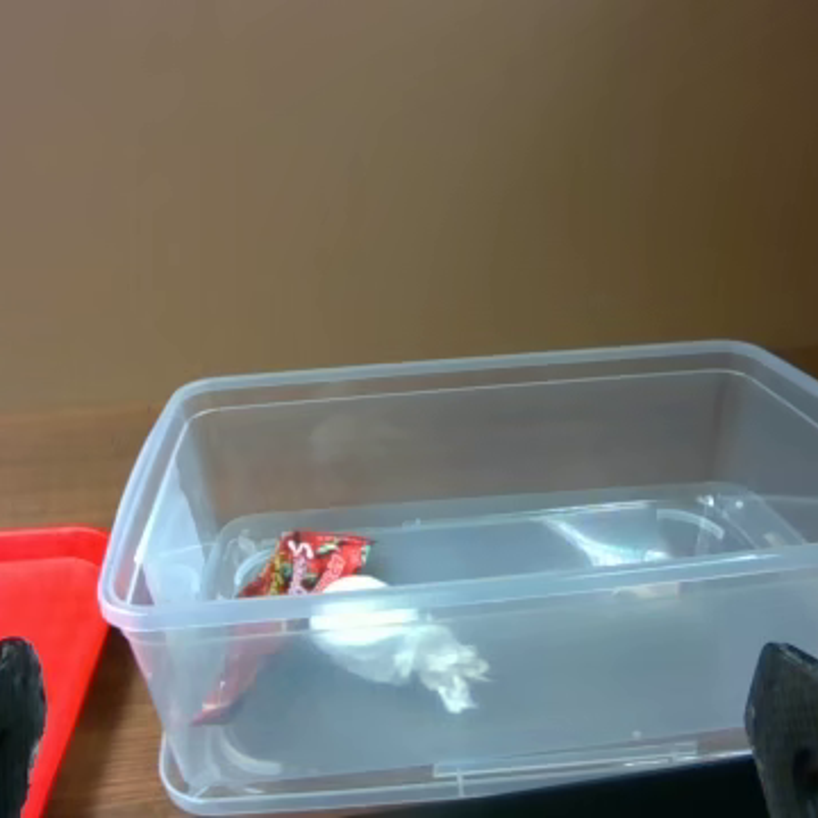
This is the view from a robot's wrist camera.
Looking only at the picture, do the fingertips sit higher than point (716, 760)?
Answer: Yes.
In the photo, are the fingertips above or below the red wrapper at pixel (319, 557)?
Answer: In the photo, the fingertips are below the red wrapper at pixel (319, 557).
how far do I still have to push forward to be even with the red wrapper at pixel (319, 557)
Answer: Still 24.9 cm.
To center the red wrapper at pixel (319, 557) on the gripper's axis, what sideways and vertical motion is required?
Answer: It's 4.2 cm left and 16.3 cm down.
